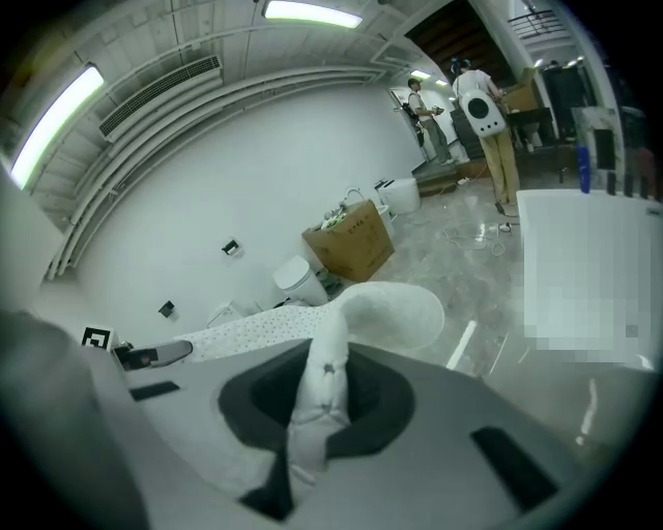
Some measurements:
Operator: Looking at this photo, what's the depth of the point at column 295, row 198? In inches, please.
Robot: About 75.3in from the camera.
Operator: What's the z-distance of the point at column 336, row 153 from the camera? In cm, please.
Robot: About 206.0cm from the camera.
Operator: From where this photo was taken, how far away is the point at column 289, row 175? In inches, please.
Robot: I'd estimate 72.2in.
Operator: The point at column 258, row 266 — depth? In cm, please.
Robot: It's 183.7cm away.
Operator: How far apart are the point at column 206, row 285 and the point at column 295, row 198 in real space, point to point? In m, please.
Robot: Around 1.536m.
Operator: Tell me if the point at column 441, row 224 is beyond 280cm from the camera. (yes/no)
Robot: No.
